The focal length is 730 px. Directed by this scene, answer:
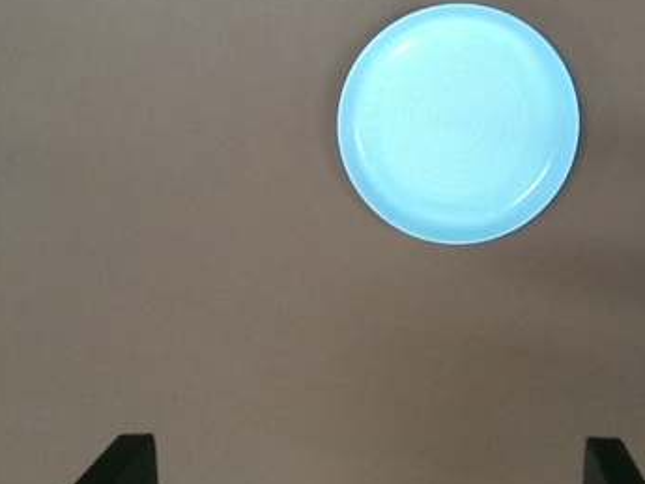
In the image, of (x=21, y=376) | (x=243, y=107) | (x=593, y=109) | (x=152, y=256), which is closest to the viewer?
(x=593, y=109)

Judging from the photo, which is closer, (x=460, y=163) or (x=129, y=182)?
(x=460, y=163)

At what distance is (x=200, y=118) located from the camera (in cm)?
59.9

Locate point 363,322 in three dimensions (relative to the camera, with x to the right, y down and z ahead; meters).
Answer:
(0.037, 0.068, 0.622)

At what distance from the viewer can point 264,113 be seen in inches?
23.18

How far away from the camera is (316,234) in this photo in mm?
608

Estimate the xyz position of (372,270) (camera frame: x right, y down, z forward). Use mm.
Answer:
(44, 23, 608)

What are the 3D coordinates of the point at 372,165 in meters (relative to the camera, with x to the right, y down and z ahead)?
(0.041, -0.061, 0.577)

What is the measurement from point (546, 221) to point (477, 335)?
114mm

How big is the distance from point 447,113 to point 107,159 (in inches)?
11.14

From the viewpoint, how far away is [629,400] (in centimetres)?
60.1

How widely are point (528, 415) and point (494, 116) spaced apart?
0.262m

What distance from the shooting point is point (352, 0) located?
55.4 centimetres

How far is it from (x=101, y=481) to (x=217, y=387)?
1.745 ft

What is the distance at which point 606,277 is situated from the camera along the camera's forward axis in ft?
1.891

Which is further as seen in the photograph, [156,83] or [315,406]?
[315,406]

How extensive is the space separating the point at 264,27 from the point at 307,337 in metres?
0.260

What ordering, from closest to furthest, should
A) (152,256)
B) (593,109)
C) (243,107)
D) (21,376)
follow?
1. (593,109)
2. (243,107)
3. (152,256)
4. (21,376)

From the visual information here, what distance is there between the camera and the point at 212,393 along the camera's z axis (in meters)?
0.662

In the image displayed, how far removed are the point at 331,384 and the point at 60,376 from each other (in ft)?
0.794

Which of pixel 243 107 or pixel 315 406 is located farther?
pixel 315 406

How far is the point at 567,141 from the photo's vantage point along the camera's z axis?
1.769 feet

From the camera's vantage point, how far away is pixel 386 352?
625mm
